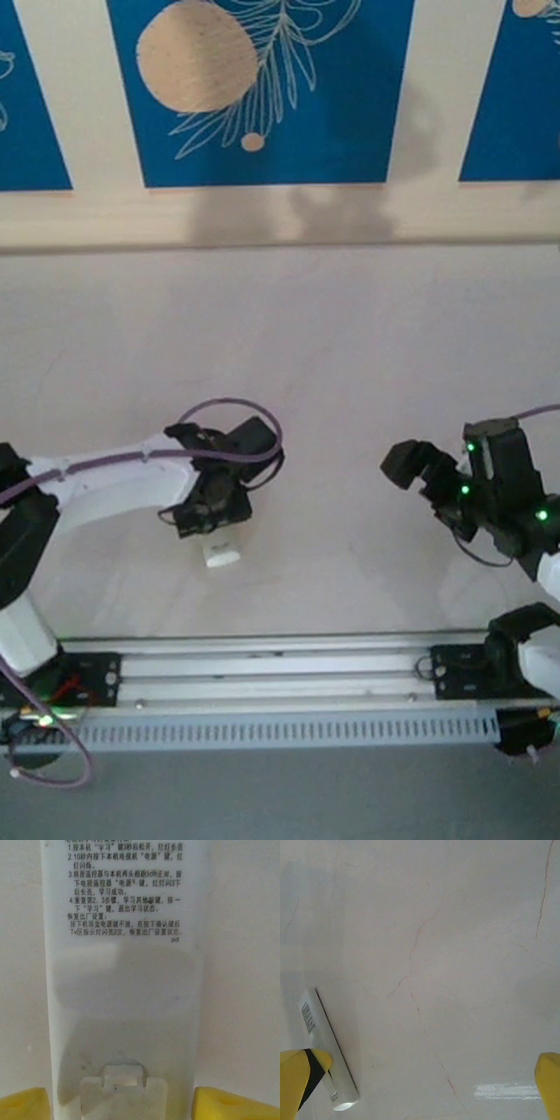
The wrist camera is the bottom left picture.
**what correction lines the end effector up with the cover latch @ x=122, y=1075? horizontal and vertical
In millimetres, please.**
1 mm right and 12 mm up

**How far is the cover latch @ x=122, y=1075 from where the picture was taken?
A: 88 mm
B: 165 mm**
A

